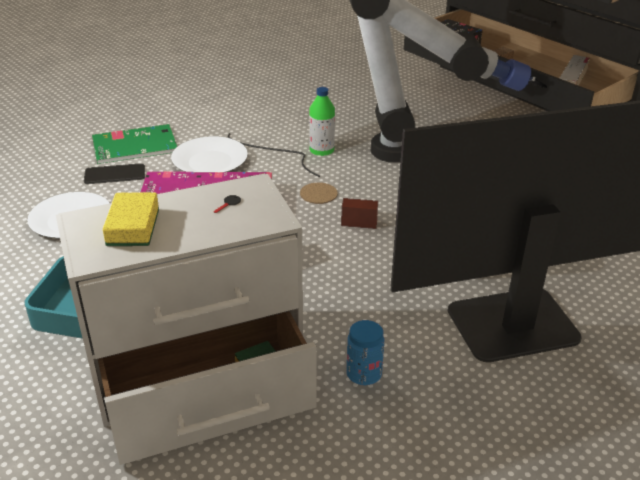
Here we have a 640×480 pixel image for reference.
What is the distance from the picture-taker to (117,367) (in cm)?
132.8

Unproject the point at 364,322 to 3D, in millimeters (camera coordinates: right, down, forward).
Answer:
(78, 144, 1340)

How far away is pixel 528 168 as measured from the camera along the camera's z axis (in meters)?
1.272

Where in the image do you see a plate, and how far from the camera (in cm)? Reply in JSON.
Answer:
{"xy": [209, 154], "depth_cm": 201.4}

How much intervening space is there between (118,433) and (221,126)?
1154mm

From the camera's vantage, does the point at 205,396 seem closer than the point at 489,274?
Yes

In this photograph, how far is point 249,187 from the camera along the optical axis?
1.296 metres

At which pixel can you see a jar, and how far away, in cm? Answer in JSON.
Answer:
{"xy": [365, 352], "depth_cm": 130.9}

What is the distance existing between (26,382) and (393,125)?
1.058 meters

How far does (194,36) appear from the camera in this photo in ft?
8.814

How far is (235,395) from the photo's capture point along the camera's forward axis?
1.219 meters

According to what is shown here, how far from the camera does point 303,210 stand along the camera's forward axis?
1812mm

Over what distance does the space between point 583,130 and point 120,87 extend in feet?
5.039

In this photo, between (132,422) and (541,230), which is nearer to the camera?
(132,422)

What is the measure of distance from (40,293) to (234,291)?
50.7 centimetres

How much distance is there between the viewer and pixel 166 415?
1.187 meters

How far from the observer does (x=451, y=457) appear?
1.239m

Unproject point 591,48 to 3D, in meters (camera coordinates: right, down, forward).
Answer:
(0.721, -0.508, 2.039)

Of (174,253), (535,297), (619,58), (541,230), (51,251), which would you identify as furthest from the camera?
(619,58)
